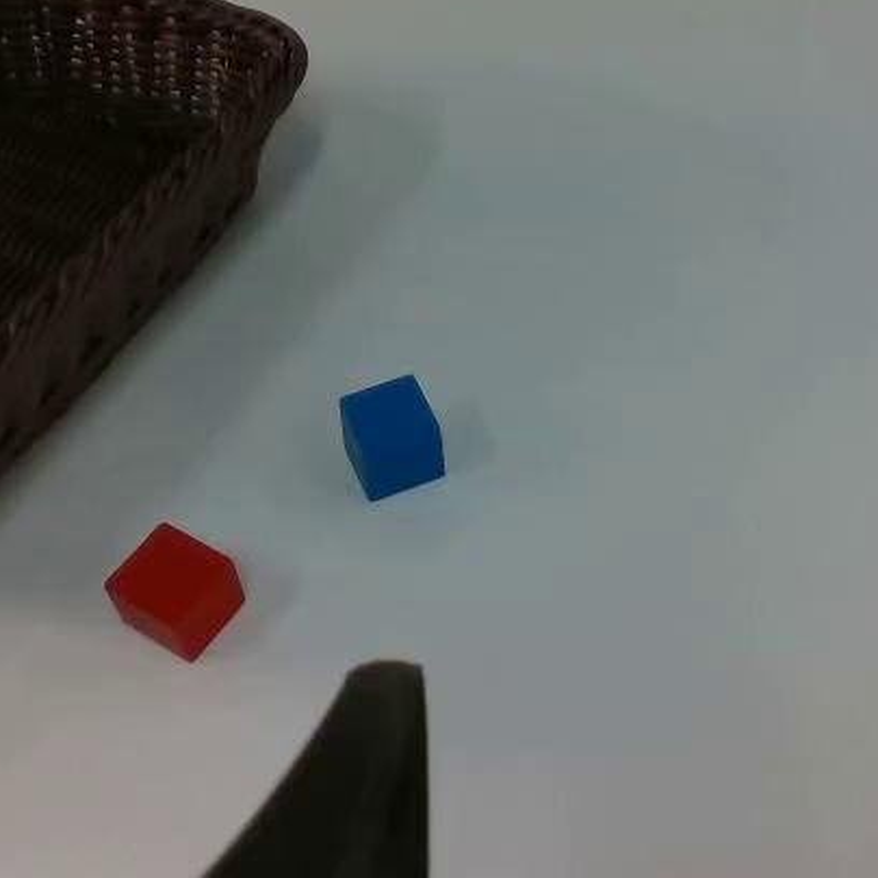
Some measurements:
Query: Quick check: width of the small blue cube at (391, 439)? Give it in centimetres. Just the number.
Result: 3.6
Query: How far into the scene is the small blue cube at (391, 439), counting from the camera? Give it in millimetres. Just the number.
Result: 455
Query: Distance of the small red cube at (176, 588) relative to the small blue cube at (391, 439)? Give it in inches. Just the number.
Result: 3.4
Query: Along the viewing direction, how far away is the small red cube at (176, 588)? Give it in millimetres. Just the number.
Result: 423
